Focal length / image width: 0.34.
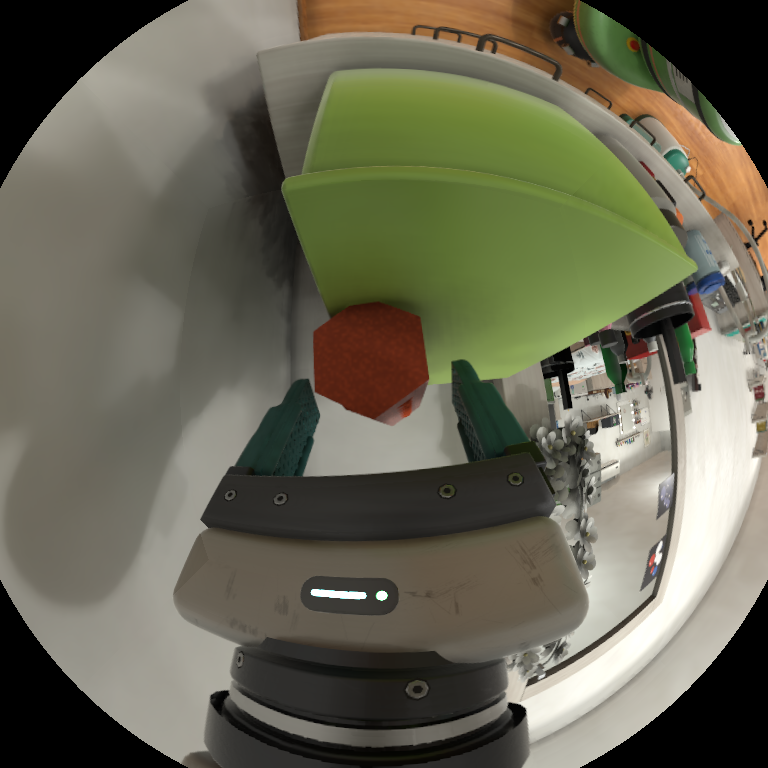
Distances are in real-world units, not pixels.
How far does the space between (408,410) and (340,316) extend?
0.070 m

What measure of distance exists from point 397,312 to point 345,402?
0.043 meters

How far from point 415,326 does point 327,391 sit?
0.148 ft

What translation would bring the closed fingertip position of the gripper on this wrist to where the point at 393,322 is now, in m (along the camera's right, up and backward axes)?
(0.005, 0.029, 0.047)

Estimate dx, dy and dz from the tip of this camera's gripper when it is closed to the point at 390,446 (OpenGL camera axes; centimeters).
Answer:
(1.2, -9.7, -25.6)

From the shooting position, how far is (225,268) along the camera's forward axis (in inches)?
7.79

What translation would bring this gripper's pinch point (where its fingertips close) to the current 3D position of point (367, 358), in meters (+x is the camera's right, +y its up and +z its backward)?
(-0.005, 0.014, 0.049)

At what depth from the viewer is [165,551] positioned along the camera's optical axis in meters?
0.089

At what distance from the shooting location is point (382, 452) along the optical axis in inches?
16.03

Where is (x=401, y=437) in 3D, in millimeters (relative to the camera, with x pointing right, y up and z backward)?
(28, -87, -414)

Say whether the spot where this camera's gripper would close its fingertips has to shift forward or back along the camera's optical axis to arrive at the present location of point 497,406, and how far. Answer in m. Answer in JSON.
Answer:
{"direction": "back", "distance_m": 0.055}

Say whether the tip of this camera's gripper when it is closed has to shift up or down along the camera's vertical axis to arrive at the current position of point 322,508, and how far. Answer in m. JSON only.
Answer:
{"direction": "down", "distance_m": 0.027}

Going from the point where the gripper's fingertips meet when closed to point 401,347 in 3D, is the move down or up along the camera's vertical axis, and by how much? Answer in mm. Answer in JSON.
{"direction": "up", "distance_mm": 18}

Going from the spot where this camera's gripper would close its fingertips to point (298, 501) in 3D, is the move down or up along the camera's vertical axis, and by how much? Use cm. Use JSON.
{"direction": "down", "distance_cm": 2.7}

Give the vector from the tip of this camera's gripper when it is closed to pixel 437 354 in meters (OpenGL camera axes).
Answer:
(0.043, 0.026, -0.043)

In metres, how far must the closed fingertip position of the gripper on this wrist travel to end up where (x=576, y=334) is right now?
0.163

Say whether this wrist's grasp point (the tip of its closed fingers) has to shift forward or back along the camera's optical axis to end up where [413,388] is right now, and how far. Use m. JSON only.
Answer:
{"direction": "back", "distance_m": 0.053}

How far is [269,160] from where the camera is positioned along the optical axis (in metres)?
0.264

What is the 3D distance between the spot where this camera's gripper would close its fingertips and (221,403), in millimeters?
144

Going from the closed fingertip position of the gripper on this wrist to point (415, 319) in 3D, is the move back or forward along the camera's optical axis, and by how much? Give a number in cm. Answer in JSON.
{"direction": "back", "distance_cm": 4.8}
